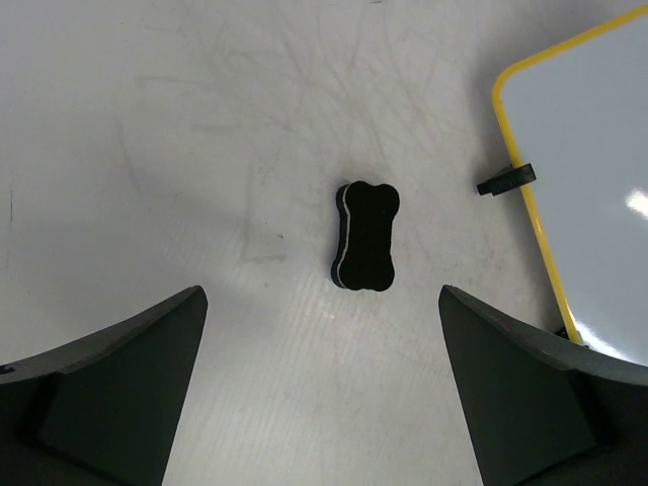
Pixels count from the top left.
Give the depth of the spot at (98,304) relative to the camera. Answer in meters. 0.23
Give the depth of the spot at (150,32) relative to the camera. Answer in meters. 0.24
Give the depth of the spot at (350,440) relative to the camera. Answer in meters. 0.28
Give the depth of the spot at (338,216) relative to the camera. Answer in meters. 0.27
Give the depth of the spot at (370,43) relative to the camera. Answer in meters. 0.28
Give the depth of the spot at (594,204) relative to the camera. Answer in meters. 0.30
